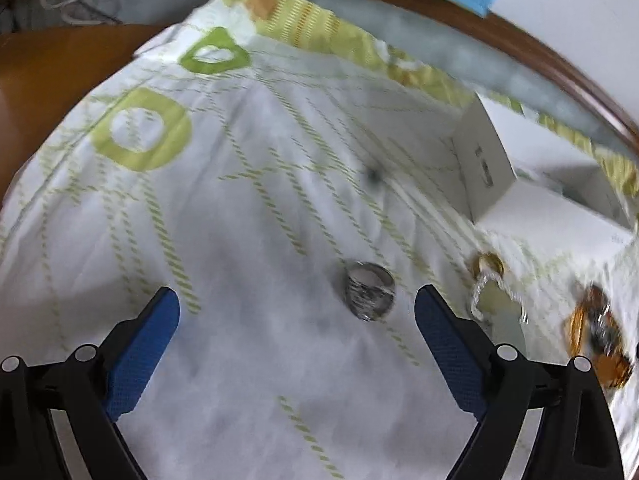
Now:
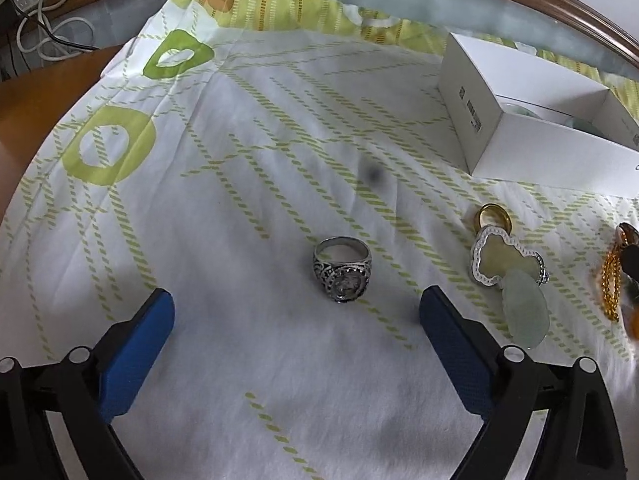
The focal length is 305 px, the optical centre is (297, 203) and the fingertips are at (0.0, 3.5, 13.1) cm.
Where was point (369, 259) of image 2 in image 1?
[394, 286]
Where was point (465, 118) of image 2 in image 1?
[477, 173]
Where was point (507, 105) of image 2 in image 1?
[514, 168]
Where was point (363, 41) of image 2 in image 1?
[389, 79]
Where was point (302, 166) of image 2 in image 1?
[336, 192]
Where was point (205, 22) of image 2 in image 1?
[245, 26]
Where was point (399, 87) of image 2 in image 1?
[419, 131]
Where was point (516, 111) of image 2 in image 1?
[517, 172]
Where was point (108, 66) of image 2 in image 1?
[145, 46]
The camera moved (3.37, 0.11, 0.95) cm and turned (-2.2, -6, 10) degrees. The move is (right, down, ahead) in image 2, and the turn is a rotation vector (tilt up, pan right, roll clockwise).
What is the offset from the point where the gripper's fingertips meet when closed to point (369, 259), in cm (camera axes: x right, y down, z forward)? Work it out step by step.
Match in image 1: (394, 286)
Lens distortion: small
Corrected for the turn = (394, 286) rotated by (2.2, 6, -10) degrees = (442, 255)
Parallax in x = 442 − 369 = 73 px
Pixels from centre = 442 − 297 = 145 px
Depth = (focal length × move right − pixels from centre × move ahead) ÷ parallax = (305 × 3.37 − 145 × 0.95) ÷ 73 = (1027.85 − 137.75) ÷ 73 = 890.1 ÷ 73 = 12.2 cm
Right of the camera = (x − centre x) × depth ÷ focal length = (369 − 297) × 12.2 ÷ 305 = 2.9 cm
Down from the camera = (y − centre y) × depth ÷ focal length = (259 − 203) × 12.2 ÷ 305 = 2.2 cm
Offset = (right, down, depth) − fingertips = (2.9, 2.2, 12.2) − (0.0, 3.5, 13.1) = (2.9, -1.3, -0.9) cm
Between the fingers? maybe
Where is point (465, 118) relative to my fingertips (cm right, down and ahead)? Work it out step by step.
Match in image 1: (477, 173)
Lens distortion: too large to triangulate
Depth ≈ 15.5 cm
Right of the camera ≈ 9.9 cm
Down from the camera ≈ -5.0 cm
Offset = (right, down, depth) − fingertips = (9.9, -5.0, 15.5) − (0.0, 3.5, 13.1) = (9.9, -8.5, 2.4) cm
Between the fingers? no
